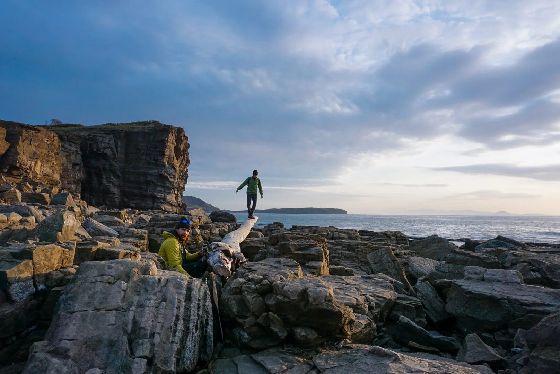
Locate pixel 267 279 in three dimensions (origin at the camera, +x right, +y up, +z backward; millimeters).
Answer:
(-240, -1767, -5711)

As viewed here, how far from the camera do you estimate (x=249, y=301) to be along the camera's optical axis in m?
5.32

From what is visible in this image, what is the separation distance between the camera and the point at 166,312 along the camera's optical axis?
4.46 metres

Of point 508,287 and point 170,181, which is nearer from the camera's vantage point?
point 508,287

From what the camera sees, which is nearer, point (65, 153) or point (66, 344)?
point (66, 344)

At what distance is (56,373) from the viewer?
3518 mm

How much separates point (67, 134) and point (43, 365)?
50.0 meters

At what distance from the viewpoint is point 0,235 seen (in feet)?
21.5

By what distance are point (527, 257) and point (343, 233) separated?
29.2ft

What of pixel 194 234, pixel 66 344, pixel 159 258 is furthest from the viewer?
pixel 194 234

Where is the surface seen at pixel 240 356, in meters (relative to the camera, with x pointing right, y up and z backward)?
(-0.63, -2.68, -4.74)

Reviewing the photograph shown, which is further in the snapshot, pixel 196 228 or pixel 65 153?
pixel 65 153

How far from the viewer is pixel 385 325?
6535mm

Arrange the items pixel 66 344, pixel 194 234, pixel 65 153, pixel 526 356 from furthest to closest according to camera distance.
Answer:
1. pixel 65 153
2. pixel 194 234
3. pixel 526 356
4. pixel 66 344

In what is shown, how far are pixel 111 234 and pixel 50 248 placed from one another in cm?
304

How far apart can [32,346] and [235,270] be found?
3.82m

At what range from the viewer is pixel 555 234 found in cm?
5441

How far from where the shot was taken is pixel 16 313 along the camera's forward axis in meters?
4.33

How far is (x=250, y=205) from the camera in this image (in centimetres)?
1539

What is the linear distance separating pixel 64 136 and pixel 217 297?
49.1 m

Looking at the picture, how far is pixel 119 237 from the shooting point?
27.0ft

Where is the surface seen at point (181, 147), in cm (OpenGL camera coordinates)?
(-1811, 738, -5541)

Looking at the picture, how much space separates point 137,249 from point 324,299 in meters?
4.05
